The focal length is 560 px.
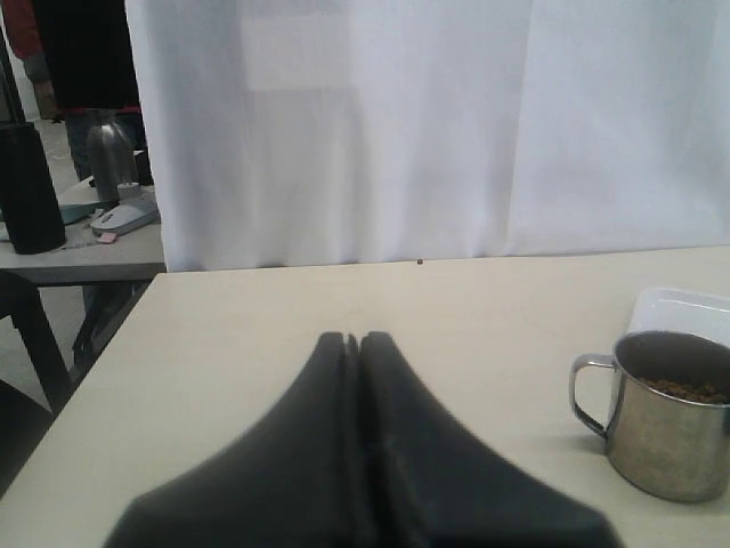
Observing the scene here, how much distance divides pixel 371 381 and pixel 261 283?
0.563 metres

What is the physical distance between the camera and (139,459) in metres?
0.397

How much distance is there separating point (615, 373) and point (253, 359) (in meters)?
0.298

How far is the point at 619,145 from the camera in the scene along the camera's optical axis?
635 millimetres

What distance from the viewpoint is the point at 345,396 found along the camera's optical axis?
3.48 inches

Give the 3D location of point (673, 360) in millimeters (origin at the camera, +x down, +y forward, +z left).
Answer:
(74, 374, -205)

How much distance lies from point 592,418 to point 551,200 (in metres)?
0.323

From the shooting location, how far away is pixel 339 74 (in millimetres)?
589

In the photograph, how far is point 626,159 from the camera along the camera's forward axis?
64.2cm

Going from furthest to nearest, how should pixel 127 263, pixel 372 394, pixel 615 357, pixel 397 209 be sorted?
pixel 127 263
pixel 397 209
pixel 615 357
pixel 372 394

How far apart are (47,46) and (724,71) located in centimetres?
81.4

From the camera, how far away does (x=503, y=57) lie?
589 millimetres

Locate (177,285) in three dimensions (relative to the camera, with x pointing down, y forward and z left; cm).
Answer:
(4.3, 64.5, 21.2)

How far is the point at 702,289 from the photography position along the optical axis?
596mm

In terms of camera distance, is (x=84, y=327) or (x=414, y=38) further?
(x=84, y=327)

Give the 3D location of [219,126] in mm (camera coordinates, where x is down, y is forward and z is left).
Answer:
(-132, 610, 155)

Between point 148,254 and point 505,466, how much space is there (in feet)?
2.411

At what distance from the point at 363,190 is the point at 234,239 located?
0.540ft

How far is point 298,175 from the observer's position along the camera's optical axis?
63.4cm

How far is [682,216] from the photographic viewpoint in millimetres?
674

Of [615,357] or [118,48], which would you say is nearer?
[615,357]

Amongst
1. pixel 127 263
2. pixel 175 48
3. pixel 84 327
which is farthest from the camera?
pixel 84 327

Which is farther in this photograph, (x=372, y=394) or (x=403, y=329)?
(x=403, y=329)
